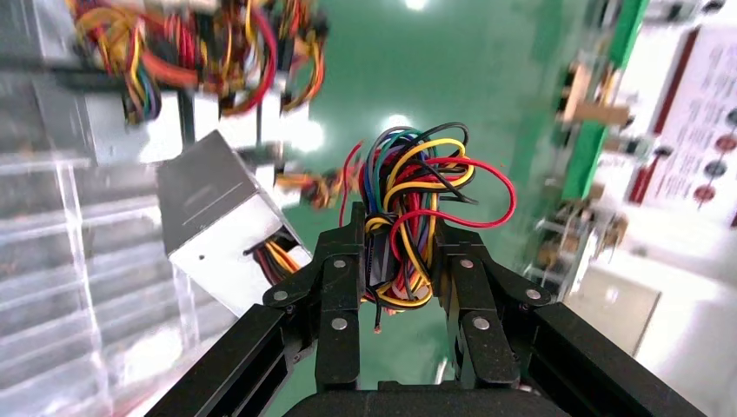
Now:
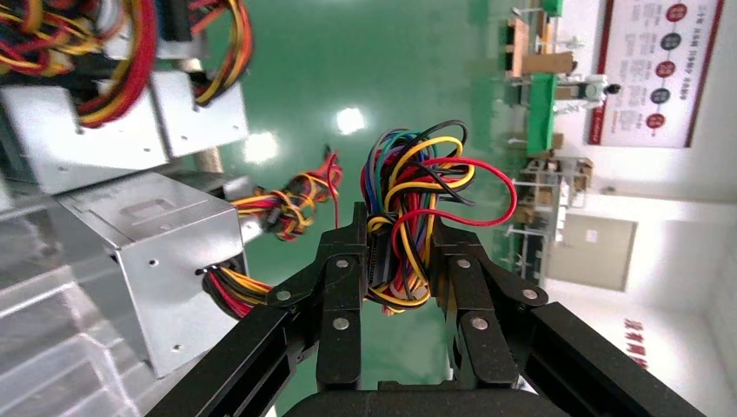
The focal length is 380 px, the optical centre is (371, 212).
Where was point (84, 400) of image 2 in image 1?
[162, 283]
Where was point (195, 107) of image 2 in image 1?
[280, 114]
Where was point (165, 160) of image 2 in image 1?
[256, 142]
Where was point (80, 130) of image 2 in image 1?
[220, 118]
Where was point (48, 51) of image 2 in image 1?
[224, 81]
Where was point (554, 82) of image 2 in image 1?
[605, 132]
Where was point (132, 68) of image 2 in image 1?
[256, 89]
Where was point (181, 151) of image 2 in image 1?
[265, 138]
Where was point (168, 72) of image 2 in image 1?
[270, 91]
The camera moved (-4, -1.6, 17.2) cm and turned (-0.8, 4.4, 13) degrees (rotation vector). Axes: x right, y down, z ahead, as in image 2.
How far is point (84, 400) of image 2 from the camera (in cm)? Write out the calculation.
In image 1: (162, 283)
Lens distortion: small
With the camera's turn undone = (162, 283) rotated by (0.8, -4.4, -13) degrees = (145, 331)
Disparity in y = 331 - 400 = -69 px
Pixels from centre = 331 - 212 = 119 px
Depth = (focal length * move down - pixels from centre * move ahead) / disparity = (380 * (-1.6) - 119 * 17.2) / (-69) = (-608 - 2046.8) / (-69) = -2654.8 / (-69) = 38.5 cm
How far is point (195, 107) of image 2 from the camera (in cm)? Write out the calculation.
In image 1: (280, 114)
Lens distortion: small
With the camera's turn undone = (280, 114) rotated by (0.8, -4.4, -13) degrees = (227, 133)
Disparity in x = 227 - 195 = 32 px
Pixels from centre = 227 - 371 = -144 px
Depth = (focal length * move right - pixels from centre * move ahead) / disparity = (380 * (-4) - (-144) * 17.2) / 32 = (-1520 - (-2476.8)) / 32 = 956.8 / 32 = 29.9 cm
